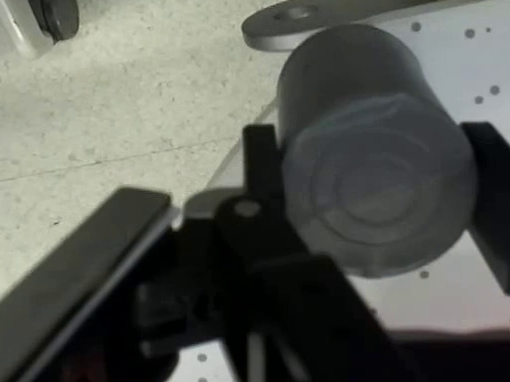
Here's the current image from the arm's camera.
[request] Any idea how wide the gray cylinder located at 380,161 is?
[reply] around 1.4 inches
